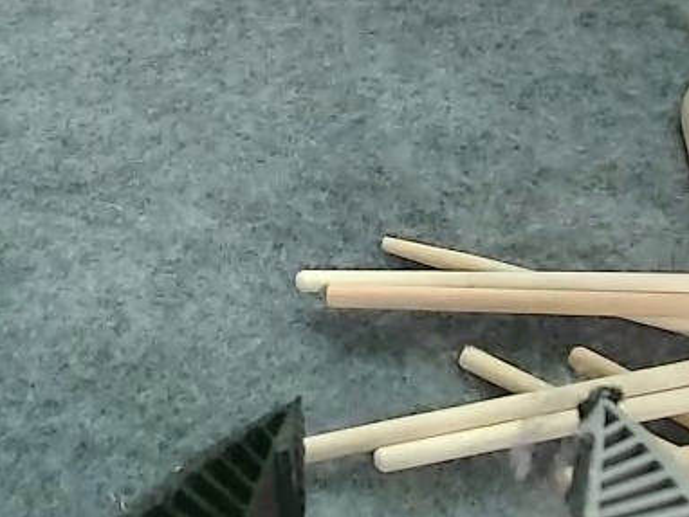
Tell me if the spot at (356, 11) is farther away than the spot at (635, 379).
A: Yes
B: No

A

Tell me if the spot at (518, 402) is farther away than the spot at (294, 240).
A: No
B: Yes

A

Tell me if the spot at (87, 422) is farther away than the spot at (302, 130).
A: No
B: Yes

A

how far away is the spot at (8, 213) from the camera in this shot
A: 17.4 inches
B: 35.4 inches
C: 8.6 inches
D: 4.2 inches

C

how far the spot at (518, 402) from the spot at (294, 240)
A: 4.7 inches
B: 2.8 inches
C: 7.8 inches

B

